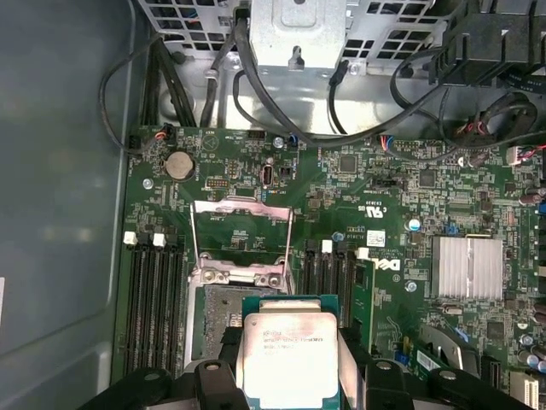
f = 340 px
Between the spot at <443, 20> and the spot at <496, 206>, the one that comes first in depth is the spot at <443, 20>.
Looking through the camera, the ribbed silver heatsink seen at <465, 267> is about 9.1 in away.
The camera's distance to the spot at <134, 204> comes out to 9.8 in.
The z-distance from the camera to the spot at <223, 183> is 9.8 in.
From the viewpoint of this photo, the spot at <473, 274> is 9.1 in away.
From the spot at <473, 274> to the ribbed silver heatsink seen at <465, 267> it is 0.3 in.
